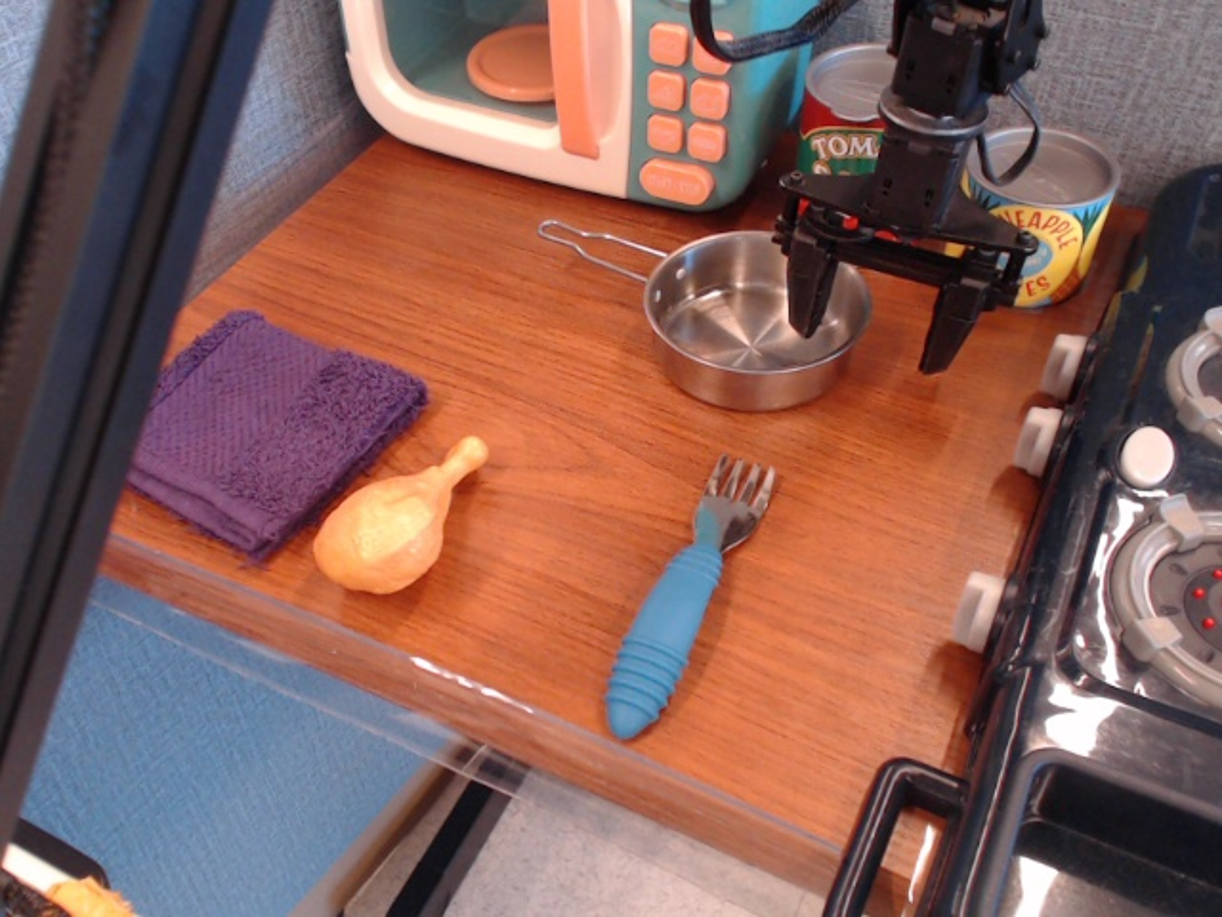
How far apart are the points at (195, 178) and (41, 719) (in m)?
0.09
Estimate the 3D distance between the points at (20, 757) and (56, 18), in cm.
10.7
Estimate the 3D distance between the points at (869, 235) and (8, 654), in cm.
38.4
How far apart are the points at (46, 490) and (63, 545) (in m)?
0.01
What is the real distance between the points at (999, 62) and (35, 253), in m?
0.34
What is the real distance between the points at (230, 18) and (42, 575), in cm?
8.2
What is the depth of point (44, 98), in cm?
14.9
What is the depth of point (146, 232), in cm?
15.5
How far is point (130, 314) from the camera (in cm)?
15.9
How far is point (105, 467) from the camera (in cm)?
16.6
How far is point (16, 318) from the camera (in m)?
0.15
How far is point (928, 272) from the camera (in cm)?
46.8
